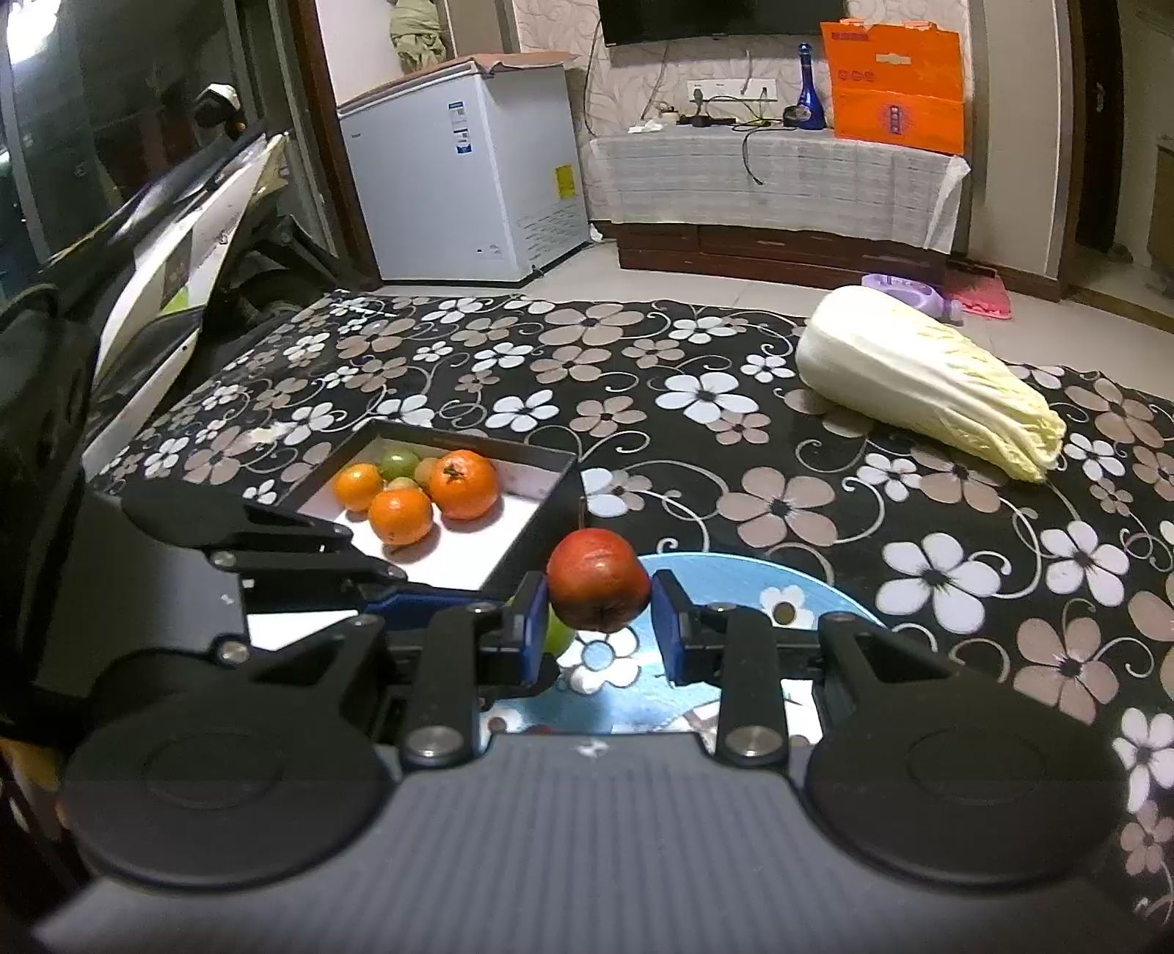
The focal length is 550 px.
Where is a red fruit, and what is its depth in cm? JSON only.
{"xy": [599, 580], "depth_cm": 13.6}
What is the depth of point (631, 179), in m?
1.68
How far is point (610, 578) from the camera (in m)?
0.14
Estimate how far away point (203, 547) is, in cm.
13.4
